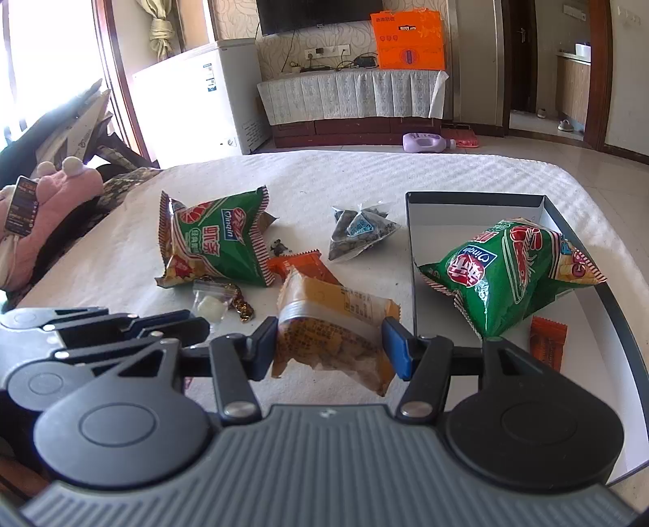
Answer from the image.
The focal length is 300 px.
Can you tell me whether the surface at column 160, row 246 or the surface at column 358, row 113 is closer to the camera? Answer: The surface at column 160, row 246 is closer to the camera.
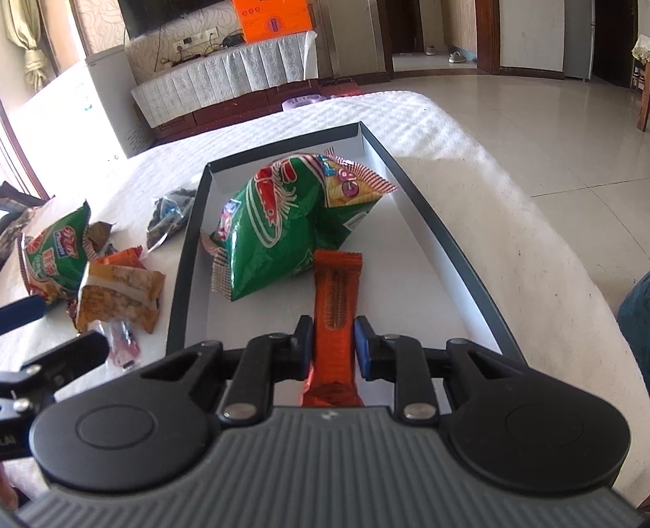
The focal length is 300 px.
Can you tell me whether the surface at column 373, row 326 or the surface at column 366, row 119 is closer to the camera? Answer: The surface at column 373, row 326 is closer to the camera.
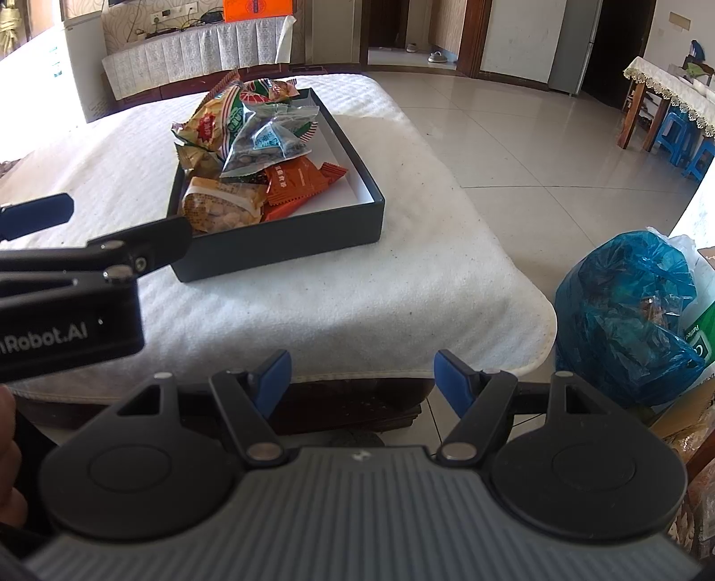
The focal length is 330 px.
Can you tell me whether the surface at column 417, row 333 or the surface at column 344, row 152 is closer to the camera? Answer: The surface at column 417, row 333 is closer to the camera.
